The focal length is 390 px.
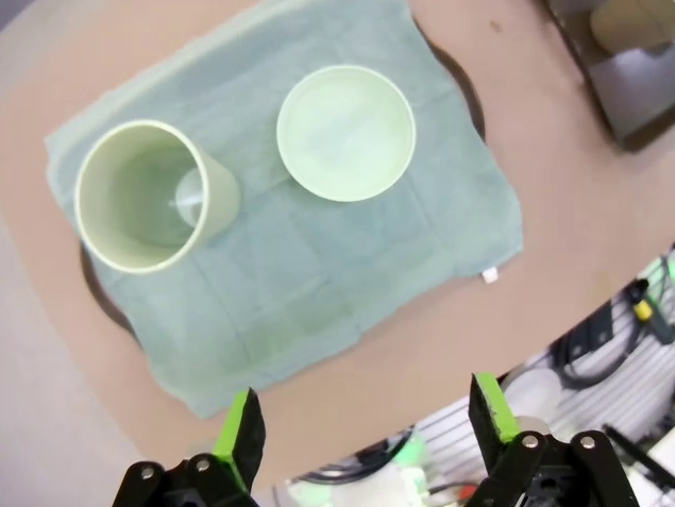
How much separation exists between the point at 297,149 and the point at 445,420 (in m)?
0.480

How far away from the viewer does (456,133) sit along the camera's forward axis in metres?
0.350

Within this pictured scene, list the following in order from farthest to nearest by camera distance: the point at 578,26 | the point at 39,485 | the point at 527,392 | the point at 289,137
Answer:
the point at 39,485 → the point at 527,392 → the point at 578,26 → the point at 289,137

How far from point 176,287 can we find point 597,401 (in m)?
0.756

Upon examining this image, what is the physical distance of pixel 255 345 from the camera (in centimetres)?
36.3

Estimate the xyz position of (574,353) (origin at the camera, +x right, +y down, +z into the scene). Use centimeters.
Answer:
(40.4, 16.9, 55.8)

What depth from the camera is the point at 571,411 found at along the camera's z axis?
595 millimetres

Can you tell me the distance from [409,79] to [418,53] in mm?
27

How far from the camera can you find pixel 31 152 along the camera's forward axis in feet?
1.090

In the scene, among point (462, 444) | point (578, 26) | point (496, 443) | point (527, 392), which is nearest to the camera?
point (496, 443)

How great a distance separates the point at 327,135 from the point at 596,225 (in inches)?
13.17

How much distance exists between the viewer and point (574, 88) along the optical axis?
369 millimetres

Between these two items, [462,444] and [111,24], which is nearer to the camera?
[111,24]

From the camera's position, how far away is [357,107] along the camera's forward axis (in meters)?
0.321

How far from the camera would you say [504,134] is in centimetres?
37.1

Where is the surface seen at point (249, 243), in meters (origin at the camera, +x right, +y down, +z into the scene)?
(-0.083, -0.009, 0.360)

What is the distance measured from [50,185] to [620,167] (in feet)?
2.146

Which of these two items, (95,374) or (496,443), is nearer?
(496,443)

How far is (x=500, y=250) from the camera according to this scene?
0.373m

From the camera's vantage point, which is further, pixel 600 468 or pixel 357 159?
pixel 357 159

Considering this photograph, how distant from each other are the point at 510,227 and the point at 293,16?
0.970 ft

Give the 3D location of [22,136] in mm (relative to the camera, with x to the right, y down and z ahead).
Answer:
(-366, -138, 328)

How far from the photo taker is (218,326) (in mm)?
365
